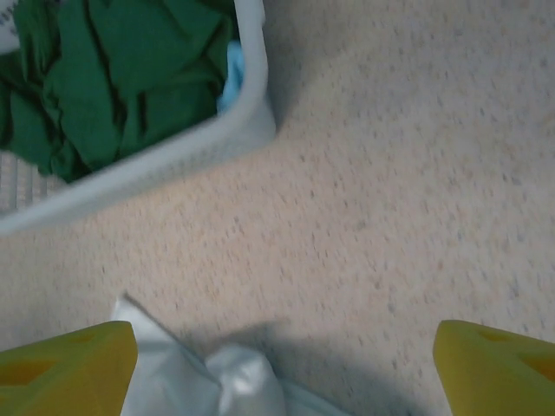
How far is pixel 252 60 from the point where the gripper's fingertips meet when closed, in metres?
0.156

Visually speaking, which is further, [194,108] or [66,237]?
[66,237]

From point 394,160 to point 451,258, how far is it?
0.258 ft

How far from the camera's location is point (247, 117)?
18.8 centimetres

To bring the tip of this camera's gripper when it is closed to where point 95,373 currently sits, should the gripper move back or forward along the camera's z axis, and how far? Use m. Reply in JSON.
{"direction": "back", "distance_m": 0.018}

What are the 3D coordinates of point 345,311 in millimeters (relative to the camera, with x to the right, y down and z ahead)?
(48, 72, 244)

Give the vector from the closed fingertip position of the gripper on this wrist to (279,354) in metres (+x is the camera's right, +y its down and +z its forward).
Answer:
(-0.001, 0.075, 0.166)

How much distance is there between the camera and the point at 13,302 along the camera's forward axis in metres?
0.414

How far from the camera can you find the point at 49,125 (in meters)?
0.346

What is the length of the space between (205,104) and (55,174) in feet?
0.638

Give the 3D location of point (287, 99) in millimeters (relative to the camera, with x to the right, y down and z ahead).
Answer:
(8, -98, 297)

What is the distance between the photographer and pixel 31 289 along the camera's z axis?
1.325 feet

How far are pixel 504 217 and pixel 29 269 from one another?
1.626ft

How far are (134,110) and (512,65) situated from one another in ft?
0.930

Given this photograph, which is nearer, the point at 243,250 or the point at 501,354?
the point at 501,354

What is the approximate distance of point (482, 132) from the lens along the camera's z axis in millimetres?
226

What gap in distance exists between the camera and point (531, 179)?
0.689 ft

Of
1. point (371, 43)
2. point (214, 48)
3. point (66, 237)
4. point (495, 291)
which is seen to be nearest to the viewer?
point (495, 291)

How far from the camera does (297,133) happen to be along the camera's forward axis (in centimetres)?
28.7

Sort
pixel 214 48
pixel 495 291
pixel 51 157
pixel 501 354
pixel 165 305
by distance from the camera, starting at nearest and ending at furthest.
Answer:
pixel 501 354 → pixel 495 291 → pixel 214 48 → pixel 165 305 → pixel 51 157

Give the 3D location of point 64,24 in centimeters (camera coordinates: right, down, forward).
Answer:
(-19.5, -17.0, 30.6)

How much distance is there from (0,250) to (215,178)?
0.348 meters

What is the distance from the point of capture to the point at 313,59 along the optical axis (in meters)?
0.293

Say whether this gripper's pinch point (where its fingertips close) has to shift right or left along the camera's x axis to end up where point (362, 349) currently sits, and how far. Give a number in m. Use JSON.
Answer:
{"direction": "right", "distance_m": 0.057}

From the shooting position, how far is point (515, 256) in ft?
0.678

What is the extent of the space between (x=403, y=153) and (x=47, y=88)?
34.8 cm

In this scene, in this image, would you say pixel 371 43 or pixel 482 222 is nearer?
pixel 482 222
